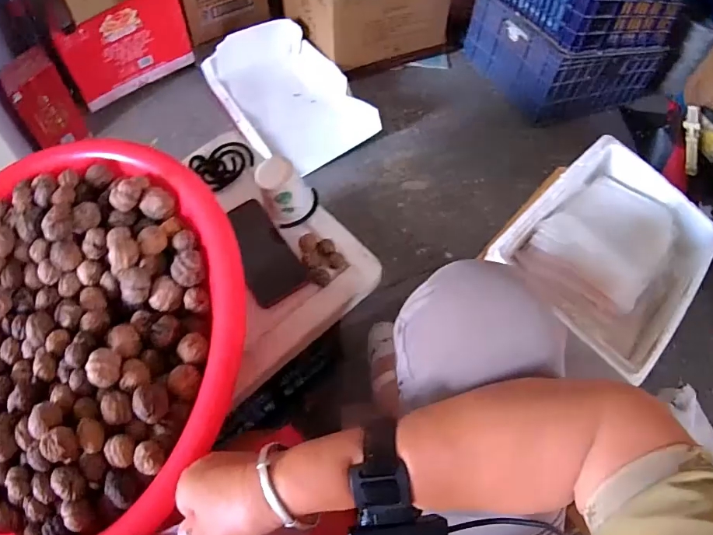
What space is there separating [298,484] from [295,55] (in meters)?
1.22

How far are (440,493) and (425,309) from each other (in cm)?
14.1

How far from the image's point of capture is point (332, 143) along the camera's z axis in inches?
42.79

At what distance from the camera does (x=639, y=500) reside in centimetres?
18.9

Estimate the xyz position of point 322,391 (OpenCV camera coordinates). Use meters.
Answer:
(-0.060, 0.217, 0.819)

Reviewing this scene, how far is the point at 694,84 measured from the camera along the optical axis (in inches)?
46.03

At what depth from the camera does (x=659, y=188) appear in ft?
2.05

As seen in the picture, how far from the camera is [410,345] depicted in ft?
1.20

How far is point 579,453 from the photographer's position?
0.823ft

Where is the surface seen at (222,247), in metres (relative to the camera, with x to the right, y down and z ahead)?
(-0.130, -0.022, 0.455)

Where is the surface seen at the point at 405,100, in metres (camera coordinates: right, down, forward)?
(0.124, -0.448, 1.217)

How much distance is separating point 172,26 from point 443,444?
1278mm

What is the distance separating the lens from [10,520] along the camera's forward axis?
13.51 inches

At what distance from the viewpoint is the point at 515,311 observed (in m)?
0.33

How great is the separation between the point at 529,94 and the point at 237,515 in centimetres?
117.0

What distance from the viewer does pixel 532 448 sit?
257mm
